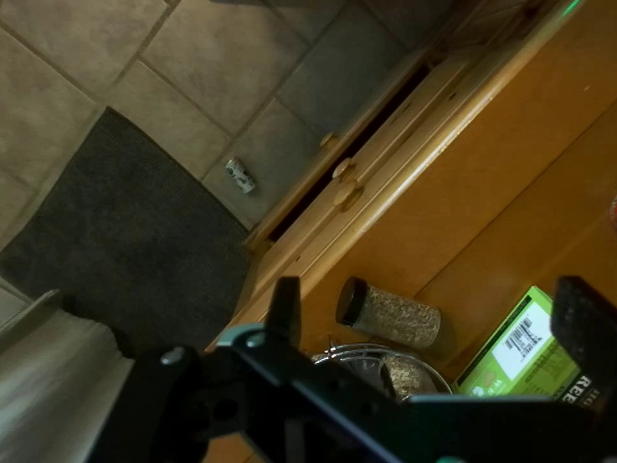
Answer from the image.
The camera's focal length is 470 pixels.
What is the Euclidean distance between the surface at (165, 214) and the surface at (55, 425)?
~58.4 centimeters
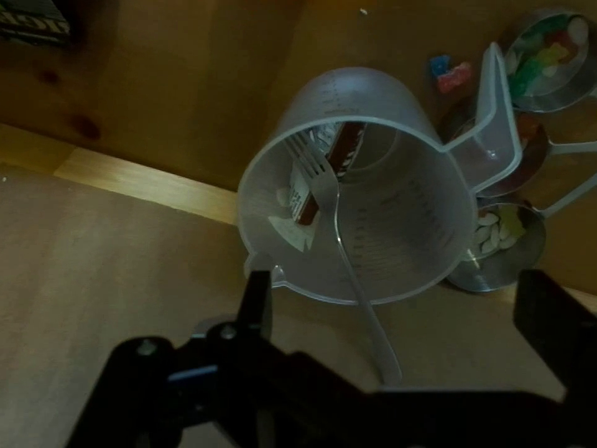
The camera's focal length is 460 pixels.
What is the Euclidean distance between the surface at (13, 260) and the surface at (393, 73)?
~27.4 centimeters
